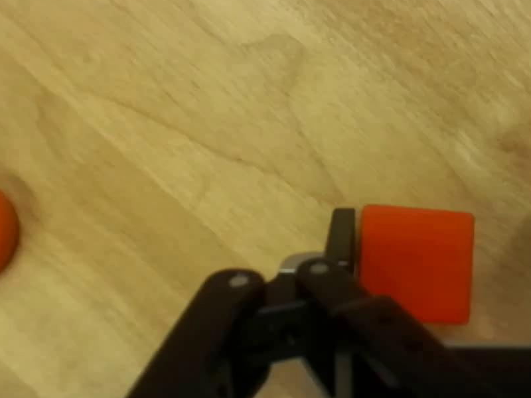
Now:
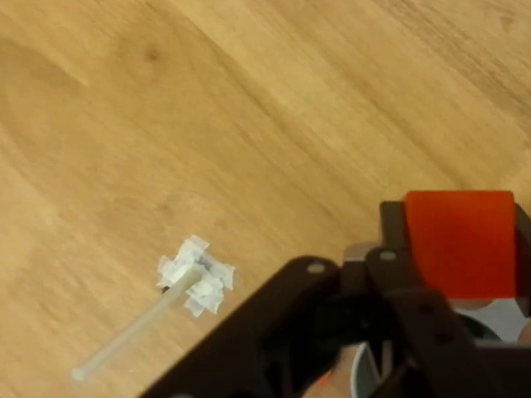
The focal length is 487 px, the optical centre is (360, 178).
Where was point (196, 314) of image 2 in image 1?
out of view
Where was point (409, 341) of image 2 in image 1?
on the gripper
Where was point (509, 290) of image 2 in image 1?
on the gripper
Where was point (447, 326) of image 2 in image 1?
on the gripper
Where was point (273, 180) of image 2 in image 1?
out of view
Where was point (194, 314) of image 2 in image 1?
out of view
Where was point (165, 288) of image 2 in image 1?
out of view
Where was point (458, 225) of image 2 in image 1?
moved
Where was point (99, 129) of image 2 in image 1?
out of view
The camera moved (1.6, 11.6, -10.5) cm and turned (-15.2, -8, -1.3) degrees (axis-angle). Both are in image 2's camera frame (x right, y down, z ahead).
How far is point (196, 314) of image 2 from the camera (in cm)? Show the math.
In image 1: out of view, so can't triangulate
Depth ≈ 31.9 cm
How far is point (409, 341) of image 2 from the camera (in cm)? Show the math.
In image 1: it moves with the camera, so can't triangulate
Depth ≈ 8.8 cm
